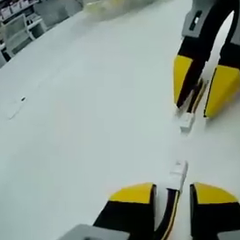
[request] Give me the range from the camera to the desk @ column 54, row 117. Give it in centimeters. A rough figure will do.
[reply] About 26 centimeters from the camera.
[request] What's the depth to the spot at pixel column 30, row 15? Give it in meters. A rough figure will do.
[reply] About 3.56 meters from the camera.
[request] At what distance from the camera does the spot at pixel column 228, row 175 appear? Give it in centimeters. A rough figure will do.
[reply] The camera is 12 centimeters from the spot at pixel column 228, row 175.
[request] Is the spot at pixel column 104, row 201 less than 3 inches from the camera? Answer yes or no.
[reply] no
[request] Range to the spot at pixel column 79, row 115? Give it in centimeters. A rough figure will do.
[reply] The camera is 24 centimeters from the spot at pixel column 79, row 115.
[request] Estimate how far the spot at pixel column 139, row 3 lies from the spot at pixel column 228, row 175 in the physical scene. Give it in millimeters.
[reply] Looks like 673 millimeters.
